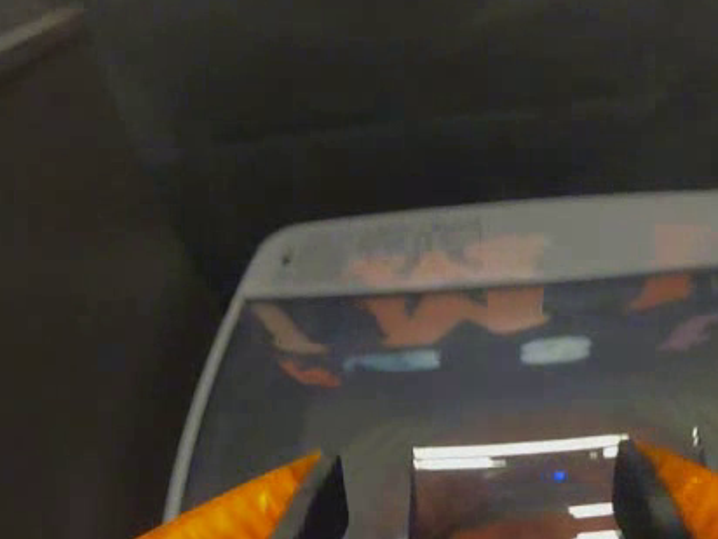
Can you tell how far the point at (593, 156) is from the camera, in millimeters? ~691 millimeters
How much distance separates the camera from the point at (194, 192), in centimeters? ~83.6 centimeters
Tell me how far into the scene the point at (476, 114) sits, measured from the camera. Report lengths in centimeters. ~67.7 centimeters
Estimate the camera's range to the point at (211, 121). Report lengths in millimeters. ~743 millimeters
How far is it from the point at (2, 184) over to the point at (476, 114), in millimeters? ~593 millimeters
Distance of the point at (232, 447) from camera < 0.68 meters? Yes
